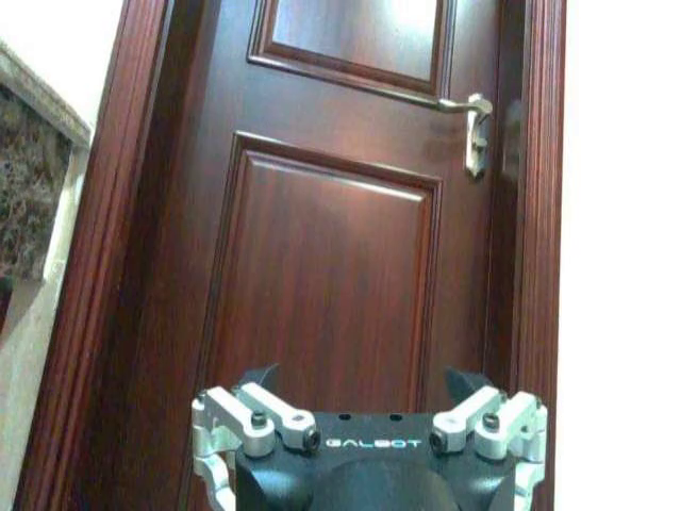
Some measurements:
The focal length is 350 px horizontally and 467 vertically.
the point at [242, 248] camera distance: 72.7 cm.
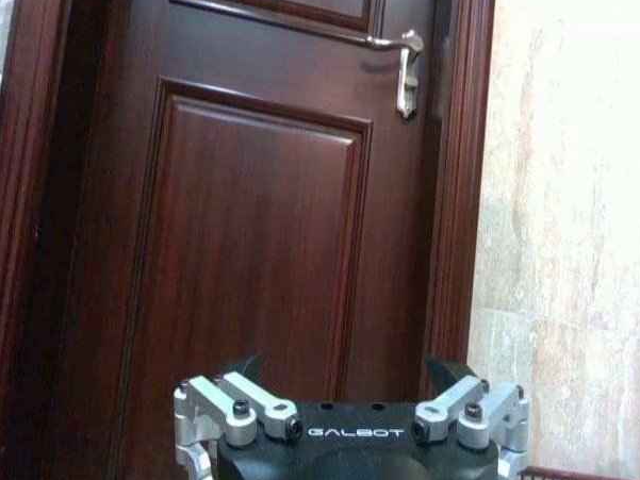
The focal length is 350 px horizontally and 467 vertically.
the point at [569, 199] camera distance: 67.1 cm.
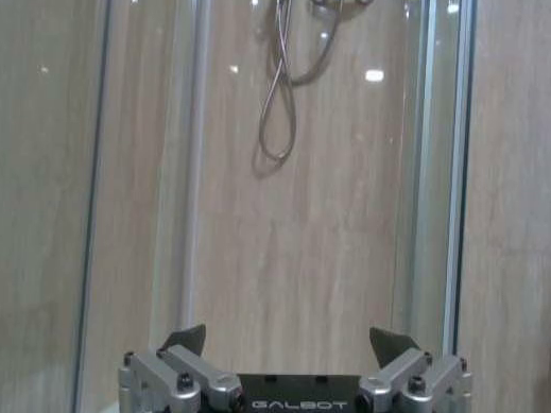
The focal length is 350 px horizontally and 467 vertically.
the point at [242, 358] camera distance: 108.2 cm.
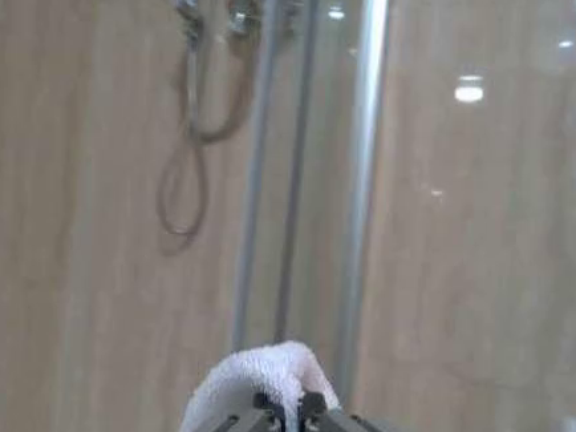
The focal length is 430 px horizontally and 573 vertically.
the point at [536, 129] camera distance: 88.9 cm.
